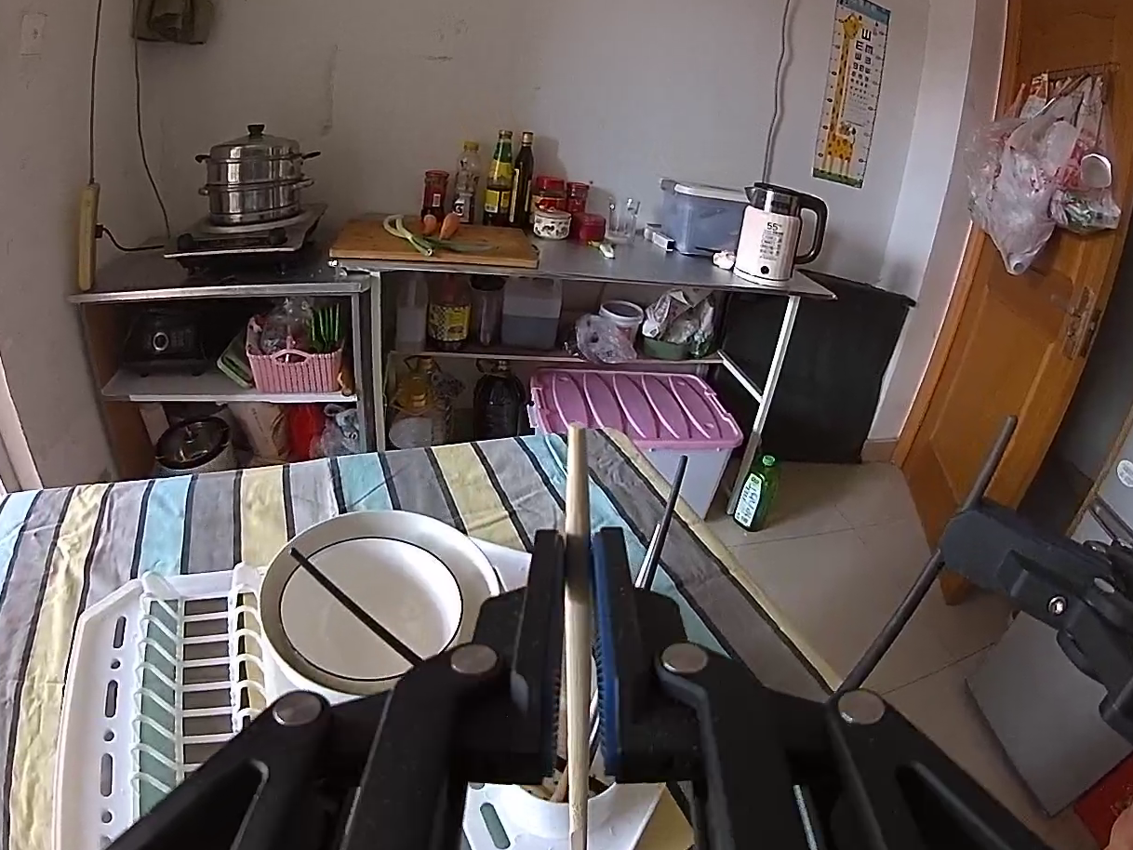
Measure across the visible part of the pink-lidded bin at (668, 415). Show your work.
True size ≈ 55.6 cm
Edges: (554, 368), (727, 461)
Size in pixels = √((727 - 554)² + (461 - 368)²) = 196 px
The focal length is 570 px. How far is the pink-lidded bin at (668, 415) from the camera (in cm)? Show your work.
Distance from the camera = focal length × true size / size in pixels = 570 × 55.6 / 196 = 161.7 cm
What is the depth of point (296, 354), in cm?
112.8
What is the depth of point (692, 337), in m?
1.68
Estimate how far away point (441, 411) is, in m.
1.57
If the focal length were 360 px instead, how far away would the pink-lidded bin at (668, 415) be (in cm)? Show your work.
Distance from the camera = focal length × true size / size in pixels = 360 × 55.6 / 196 = 102.1 cm
